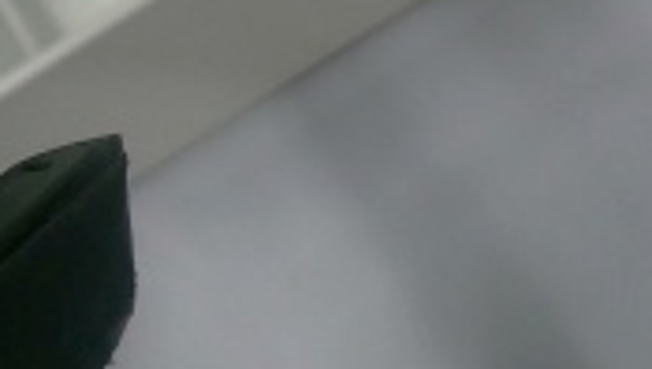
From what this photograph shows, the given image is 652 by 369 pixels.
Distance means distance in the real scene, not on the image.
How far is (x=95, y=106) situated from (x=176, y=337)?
3.23 inches

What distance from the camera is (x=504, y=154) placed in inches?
9.35

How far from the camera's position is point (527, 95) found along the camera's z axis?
241 millimetres

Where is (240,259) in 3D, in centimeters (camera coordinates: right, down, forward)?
(-2.4, 2.1, 24.0)

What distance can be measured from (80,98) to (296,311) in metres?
0.092

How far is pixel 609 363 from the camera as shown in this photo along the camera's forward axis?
0.222 meters

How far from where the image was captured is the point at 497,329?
0.228m

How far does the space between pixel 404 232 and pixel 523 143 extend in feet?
0.146

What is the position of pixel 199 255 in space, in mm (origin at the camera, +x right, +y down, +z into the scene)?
(-36, 20, 241)

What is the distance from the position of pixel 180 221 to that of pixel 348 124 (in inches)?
2.25

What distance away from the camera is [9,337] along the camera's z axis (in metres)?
0.069

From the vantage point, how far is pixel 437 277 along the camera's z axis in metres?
0.232

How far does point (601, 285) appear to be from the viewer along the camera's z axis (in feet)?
0.744

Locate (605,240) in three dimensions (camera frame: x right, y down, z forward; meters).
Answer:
(0.081, 0.016, 0.229)

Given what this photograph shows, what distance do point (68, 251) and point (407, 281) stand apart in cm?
16.3

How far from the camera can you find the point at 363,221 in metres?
0.238

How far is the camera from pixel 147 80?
184 millimetres

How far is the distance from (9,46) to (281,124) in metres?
0.088
